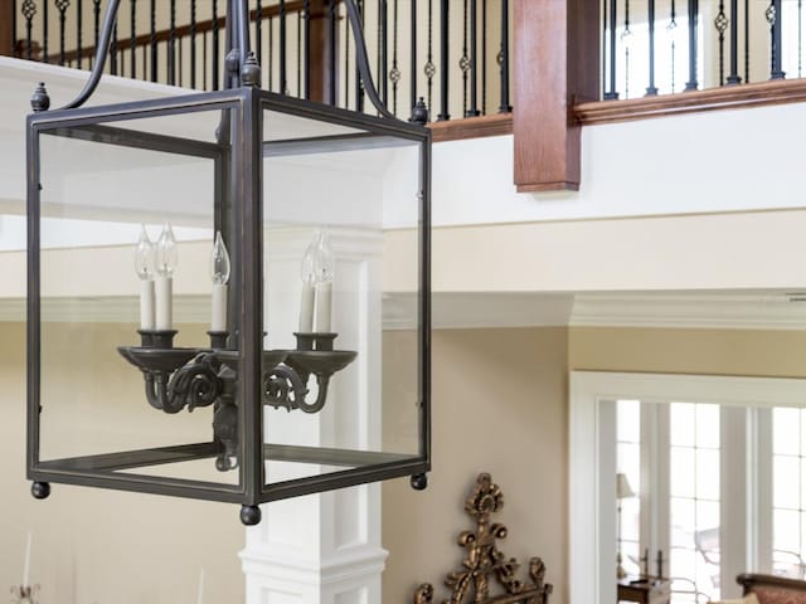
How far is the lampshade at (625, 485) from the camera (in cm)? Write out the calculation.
Endpoints: (622, 472), (622, 500)
Physical size ≈ 19.3 cm
Size in the image = 500 − 472 = 28 px
Focal length ≈ 1190 px
Depth = focal length × physical size / size in the image = 1190 × 19.3 / 28 = 820.2 cm
